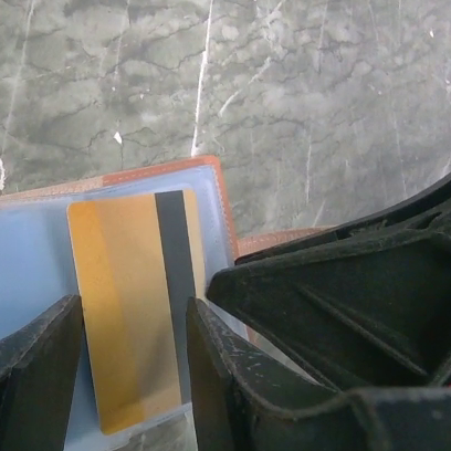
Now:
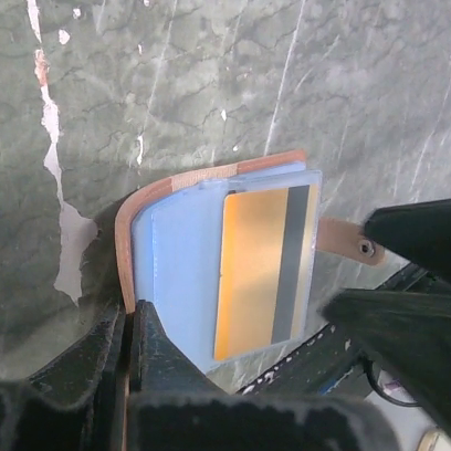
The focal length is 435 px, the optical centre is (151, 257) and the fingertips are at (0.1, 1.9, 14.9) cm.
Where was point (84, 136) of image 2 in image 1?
out of view
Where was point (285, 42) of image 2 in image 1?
[193, 63]
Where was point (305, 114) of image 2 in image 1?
[242, 138]
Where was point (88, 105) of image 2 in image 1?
out of view
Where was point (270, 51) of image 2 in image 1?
[172, 71]
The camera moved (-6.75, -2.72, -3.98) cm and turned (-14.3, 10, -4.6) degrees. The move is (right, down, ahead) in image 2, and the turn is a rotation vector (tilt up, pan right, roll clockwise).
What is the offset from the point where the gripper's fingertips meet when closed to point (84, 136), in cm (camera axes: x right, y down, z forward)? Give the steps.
Match in image 1: out of view, so can't triangulate
Depth ≈ 14.7 cm
Right of the camera = (x - centre x) * depth / focal length = (84 - 151) * 14.7 / 435 = -2.3 cm
Down from the camera = (y - centre y) * depth / focal length = (136 - 257) * 14.7 / 435 = -4.1 cm
From the fingertips = (right, down, depth) - fingertips = (-2.3, -4.1, 14.7) - (0.1, 1.9, 14.9) = (-2.4, -6.0, -0.2) cm
Is that point where the fingertips would close? no
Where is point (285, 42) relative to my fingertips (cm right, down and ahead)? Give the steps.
Match in image 1: (193, 63)
Lens distortion: small
Corrected for the turn = (193, 63) rotated by (14.3, -10, 4.6) degrees = (140, -84)
Disparity in x = 140 - 285 = -145 px
Pixels from centre = 140 - 151 = -11 px
Depth = (focal length * move right - pixels from centre * move ahead) / disparity = (435 * (-6.75) - (-11) * (-3.98)) / (-145) = (-2936.25 - 43.78) / (-145) = -2980.03 / (-145) = 20.6 cm
Right of the camera = (x - centre x) * depth / focal length = (285 - 151) * 20.6 / 435 = 6.3 cm
Down from the camera = (y - centre y) * depth / focal length = (42 - 257) * 20.6 / 435 = -10.2 cm
From the fingertips = (right, down, depth) - fingertips = (6.3, -10.2, 20.6) - (0.1, 1.9, 14.9) = (6.2, -12.1, 5.7) cm
Is that point where the fingertips would close? no
